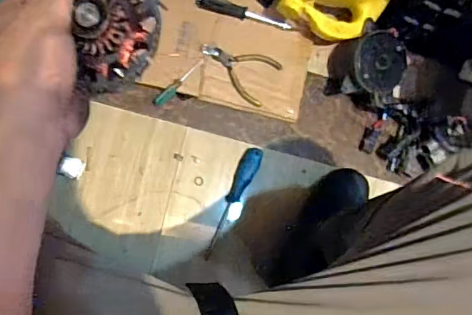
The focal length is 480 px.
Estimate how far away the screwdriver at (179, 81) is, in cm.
79.6
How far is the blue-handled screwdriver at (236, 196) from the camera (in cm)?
79.1
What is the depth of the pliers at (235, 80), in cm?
79.8
